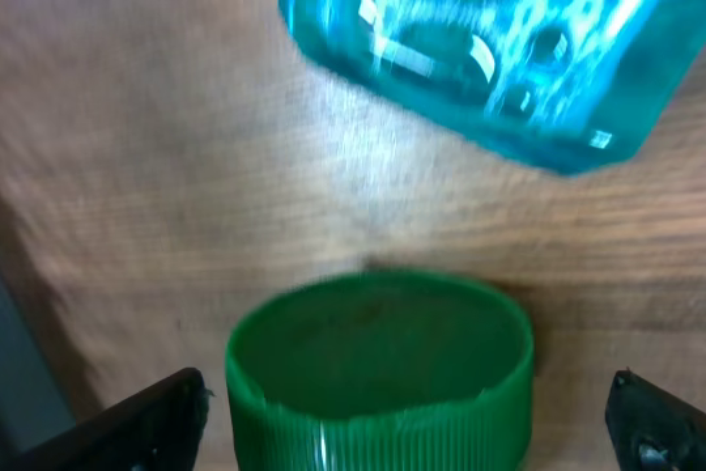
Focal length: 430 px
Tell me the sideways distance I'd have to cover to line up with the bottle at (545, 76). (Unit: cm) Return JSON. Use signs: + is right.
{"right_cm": 2.2}
